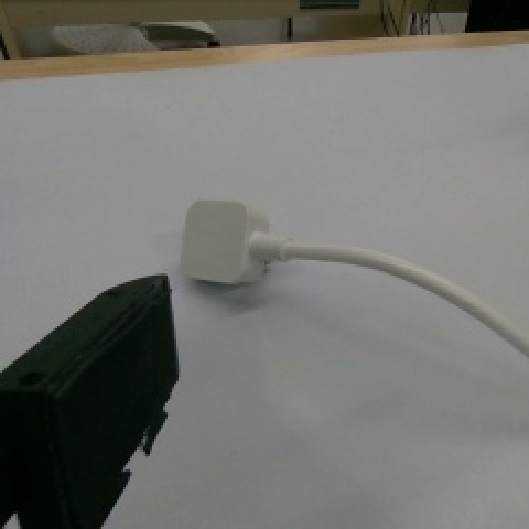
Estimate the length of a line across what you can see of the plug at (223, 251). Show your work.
True size ≈ 3.5 cm
Edge pixels: (222, 283), (226, 201)
Size in the image = √((226 - 222)² + (283 - 201)²) = 82 px
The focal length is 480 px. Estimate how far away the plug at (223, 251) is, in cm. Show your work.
Distance from the camera = focal length × true size / size in the image = 480 × 3.5 / 82 = 20.5 cm
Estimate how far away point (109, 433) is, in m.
0.070
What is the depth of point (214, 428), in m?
0.173
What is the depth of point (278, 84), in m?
0.396
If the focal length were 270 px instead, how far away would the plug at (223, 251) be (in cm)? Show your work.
Distance from the camera = focal length × true size / size in the image = 270 × 3.5 / 82 = 11.5 cm
